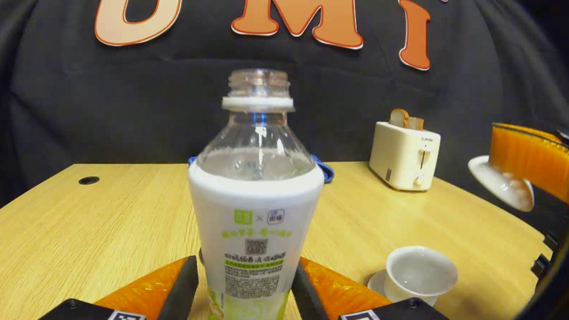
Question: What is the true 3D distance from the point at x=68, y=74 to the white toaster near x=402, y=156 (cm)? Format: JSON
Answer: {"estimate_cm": 87}

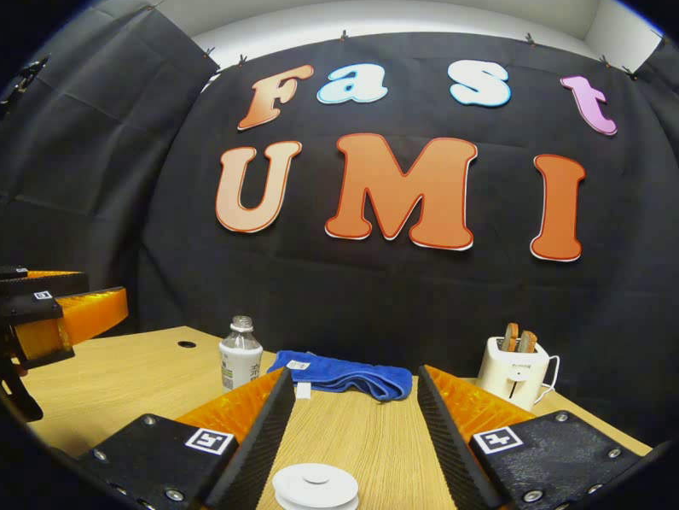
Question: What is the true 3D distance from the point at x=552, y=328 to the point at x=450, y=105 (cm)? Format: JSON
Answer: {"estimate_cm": 67}

